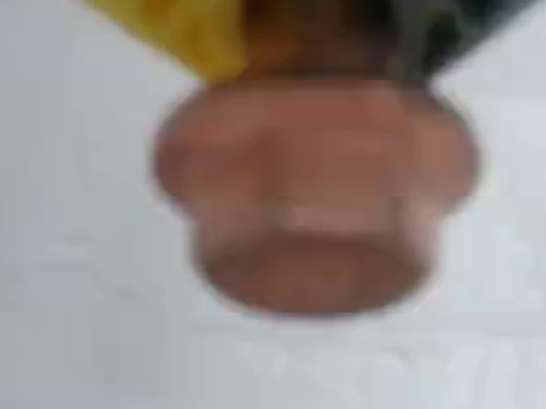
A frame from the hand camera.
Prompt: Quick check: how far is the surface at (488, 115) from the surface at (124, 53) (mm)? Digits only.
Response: 106

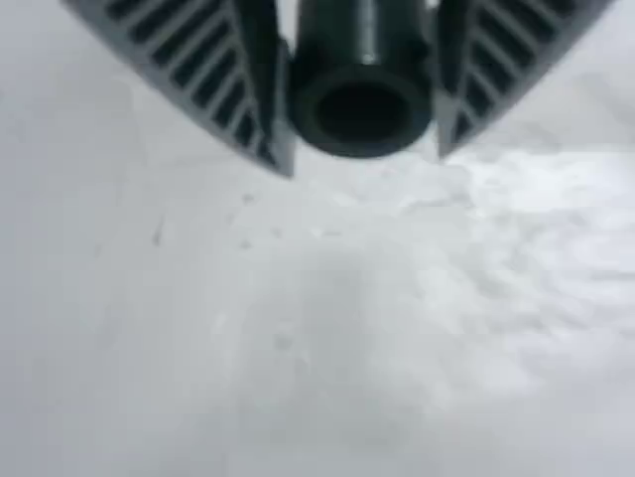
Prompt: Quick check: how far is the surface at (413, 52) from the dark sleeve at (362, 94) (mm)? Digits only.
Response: 14

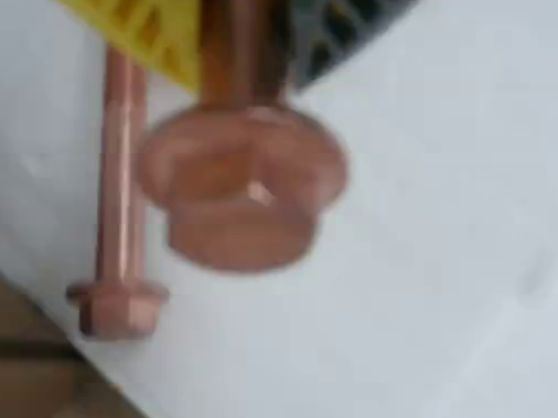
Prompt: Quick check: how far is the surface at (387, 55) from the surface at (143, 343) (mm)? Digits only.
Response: 161

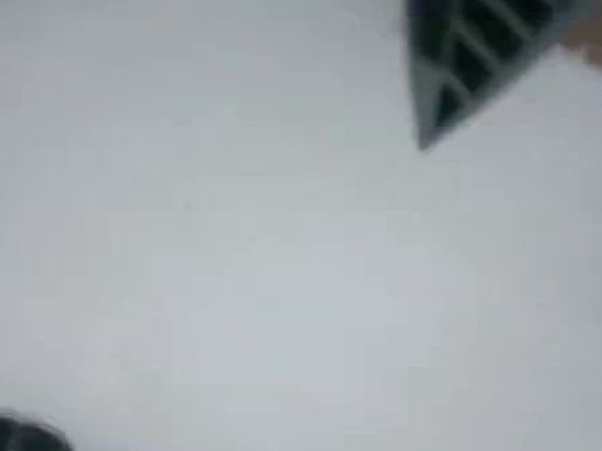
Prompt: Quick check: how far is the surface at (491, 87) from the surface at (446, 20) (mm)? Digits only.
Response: 10

